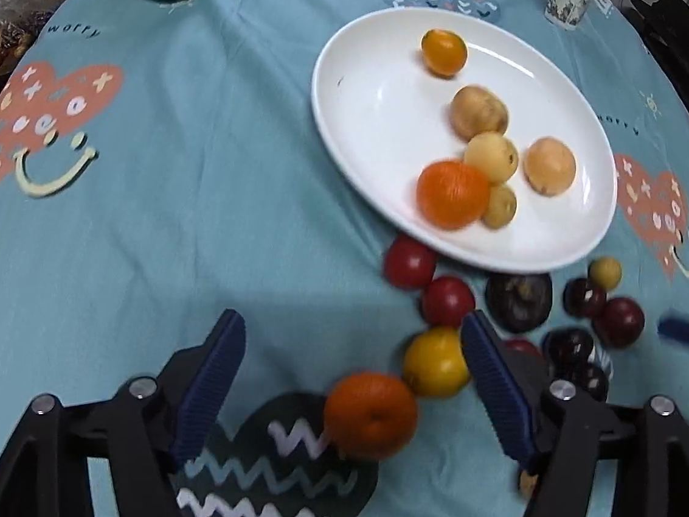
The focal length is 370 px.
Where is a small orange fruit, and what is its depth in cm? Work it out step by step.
Position in the image: (450, 189)
Edges: (453, 160), (453, 229)
Size in the image = 229 - 160 = 69 px
Physical size ≈ 4.1 cm
Depth = focal length * physical size / size in the image = 370 * 4.1 / 69 = 22.0 cm
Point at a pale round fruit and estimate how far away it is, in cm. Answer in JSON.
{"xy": [549, 161], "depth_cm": 24.4}
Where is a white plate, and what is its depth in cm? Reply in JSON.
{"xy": [380, 109], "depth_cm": 27.1}
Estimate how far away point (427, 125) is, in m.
0.274
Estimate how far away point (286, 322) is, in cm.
19.5
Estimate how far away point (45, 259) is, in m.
0.177
